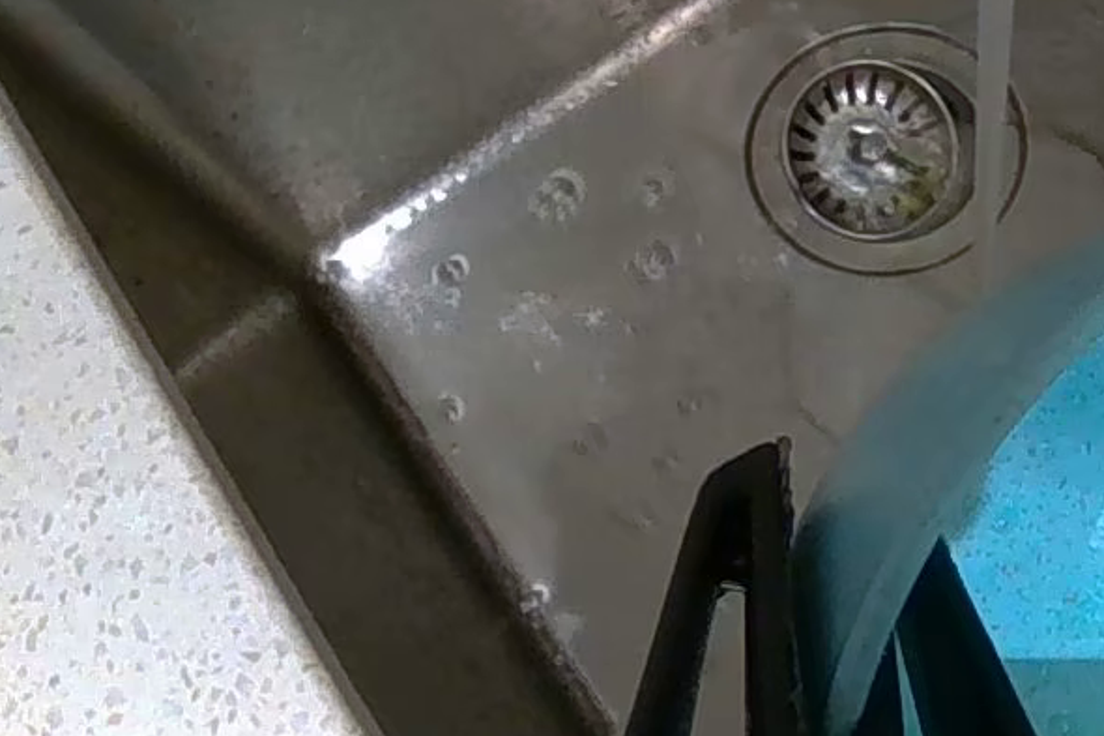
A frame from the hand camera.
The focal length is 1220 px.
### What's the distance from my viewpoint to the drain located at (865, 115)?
48.5 centimeters.

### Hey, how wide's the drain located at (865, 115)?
8.9 centimeters.

